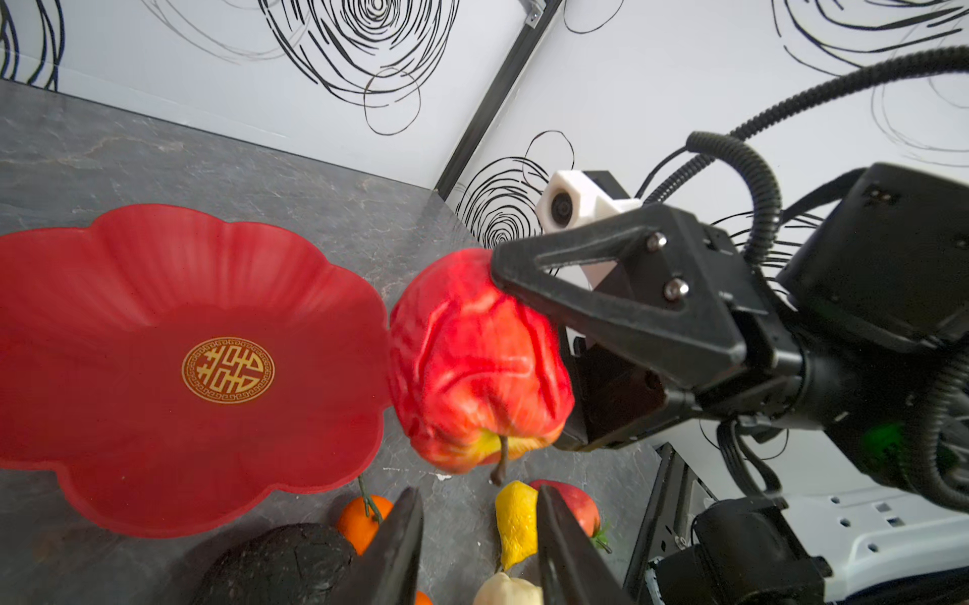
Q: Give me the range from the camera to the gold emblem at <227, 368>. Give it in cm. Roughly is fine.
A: 27
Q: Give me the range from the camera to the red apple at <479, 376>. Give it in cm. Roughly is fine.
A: 10
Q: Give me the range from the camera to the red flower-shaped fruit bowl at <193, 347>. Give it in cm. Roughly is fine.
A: 26
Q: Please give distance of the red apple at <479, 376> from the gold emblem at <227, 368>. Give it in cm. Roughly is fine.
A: 26
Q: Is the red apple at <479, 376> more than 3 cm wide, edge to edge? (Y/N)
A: Y.
